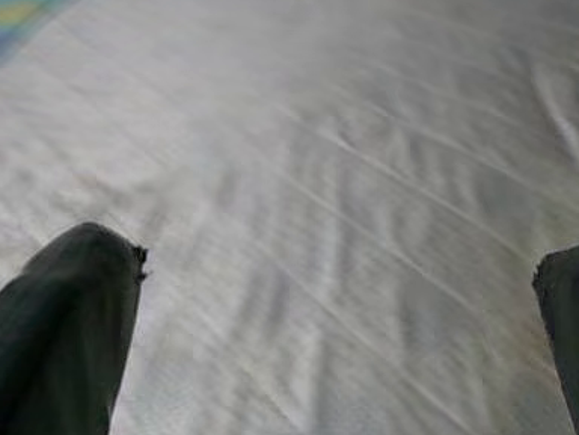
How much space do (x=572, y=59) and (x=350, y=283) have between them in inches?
21.11

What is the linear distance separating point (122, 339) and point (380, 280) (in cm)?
50.7

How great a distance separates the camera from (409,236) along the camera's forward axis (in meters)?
0.632

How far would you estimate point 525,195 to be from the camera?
26.19 inches

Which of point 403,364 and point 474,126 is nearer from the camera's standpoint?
point 403,364

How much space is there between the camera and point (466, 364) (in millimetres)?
506

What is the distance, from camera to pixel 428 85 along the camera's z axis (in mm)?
865

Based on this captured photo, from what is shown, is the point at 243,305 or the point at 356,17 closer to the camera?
the point at 243,305

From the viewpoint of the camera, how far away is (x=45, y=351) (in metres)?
0.067

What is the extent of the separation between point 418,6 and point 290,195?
1.808 ft

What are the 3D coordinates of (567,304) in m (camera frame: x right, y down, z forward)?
(0.043, 0.014, 0.095)

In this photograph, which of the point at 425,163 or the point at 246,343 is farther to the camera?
the point at 425,163

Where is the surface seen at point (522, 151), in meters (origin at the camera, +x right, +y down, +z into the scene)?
(0.275, -0.077, 0.728)

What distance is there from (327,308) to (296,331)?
0.124 ft

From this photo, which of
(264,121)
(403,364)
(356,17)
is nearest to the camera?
(403,364)

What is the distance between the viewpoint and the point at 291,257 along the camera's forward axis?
62.3 cm

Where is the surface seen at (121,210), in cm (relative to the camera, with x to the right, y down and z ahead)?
(-19.4, -0.7, 71.2)

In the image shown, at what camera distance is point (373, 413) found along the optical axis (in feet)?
1.571

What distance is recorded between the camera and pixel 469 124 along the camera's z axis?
30.69 inches

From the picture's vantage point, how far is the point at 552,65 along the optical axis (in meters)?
0.872

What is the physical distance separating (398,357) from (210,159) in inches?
14.64

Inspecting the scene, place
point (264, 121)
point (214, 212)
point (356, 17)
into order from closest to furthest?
point (214, 212) < point (264, 121) < point (356, 17)

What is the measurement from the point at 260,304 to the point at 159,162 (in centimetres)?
28.7
